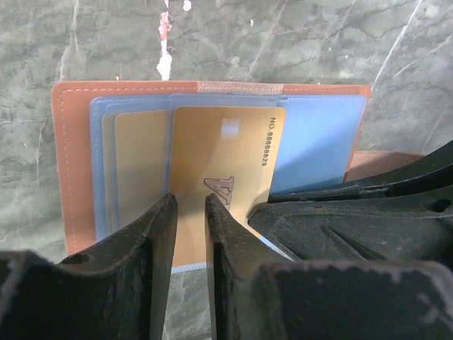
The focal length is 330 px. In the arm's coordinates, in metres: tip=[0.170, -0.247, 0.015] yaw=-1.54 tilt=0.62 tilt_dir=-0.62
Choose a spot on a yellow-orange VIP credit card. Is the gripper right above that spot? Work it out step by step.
Yellow-orange VIP credit card: at (224, 140)
Spot straight below the gripper: (183, 193)
Offset right in the image ≈ 0.020 m
Offset up in the image ≈ 0.024 m
Image right, in the arm's axes = (cos(yaw), sin(yaw)) = (cos(-1.54), sin(-1.54)) = (0.031, -1.000)
Image up, in the arm's axes = (-sin(yaw), cos(yaw)) = (1.000, 0.031)
Move = offset right × image right + offset up × image up = 0.020 × (0.031, -1.000) + 0.024 × (1.000, 0.031) = (0.025, -0.019) m
New position = tip + move = (0.170, -0.247) + (0.025, -0.019) = (0.195, -0.266) m
Length of the move = √(0.025² + (-0.019)²) = 0.031 m
Lined up (within 0.02 m)? 0.031 ≥ 0.02, so no
